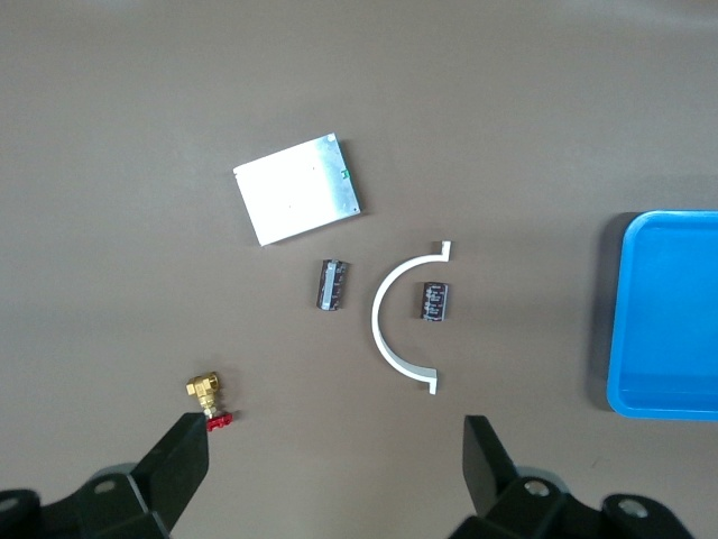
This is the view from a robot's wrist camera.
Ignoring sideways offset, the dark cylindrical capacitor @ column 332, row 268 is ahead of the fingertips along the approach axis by 38.3 cm.
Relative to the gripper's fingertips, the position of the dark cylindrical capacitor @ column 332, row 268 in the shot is higher.
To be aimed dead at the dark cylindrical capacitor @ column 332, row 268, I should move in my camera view up.
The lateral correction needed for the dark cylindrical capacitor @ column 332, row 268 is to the left.
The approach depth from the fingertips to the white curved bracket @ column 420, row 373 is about 39.6 cm.
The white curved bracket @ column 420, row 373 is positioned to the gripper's right.
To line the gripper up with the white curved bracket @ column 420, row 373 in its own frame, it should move 8.5 cm to the right and 10.2 cm down.
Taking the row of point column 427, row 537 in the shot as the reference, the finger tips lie above it.
